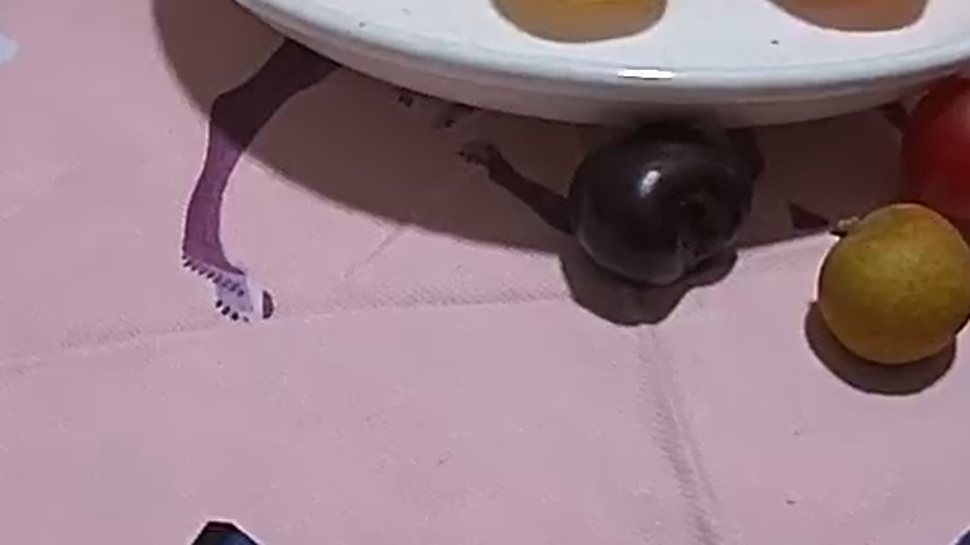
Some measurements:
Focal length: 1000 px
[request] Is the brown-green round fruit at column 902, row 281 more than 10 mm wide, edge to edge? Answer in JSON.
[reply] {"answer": true}
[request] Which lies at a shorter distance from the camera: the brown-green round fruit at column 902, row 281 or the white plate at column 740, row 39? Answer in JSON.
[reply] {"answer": "brown-green round fruit"}
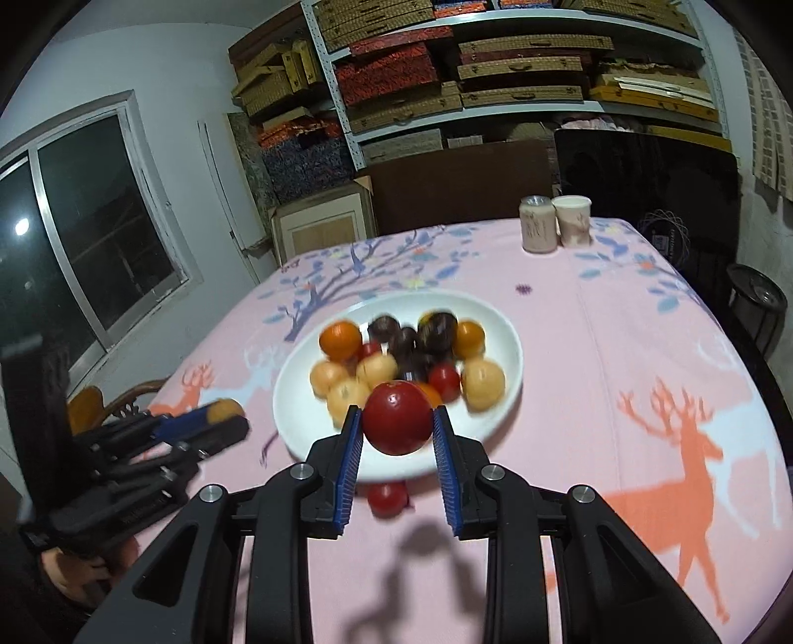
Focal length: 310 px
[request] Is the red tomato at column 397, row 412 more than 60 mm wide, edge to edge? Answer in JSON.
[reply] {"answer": false}
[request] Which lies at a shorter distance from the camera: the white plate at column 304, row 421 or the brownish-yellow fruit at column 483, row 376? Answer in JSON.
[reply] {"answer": "brownish-yellow fruit"}
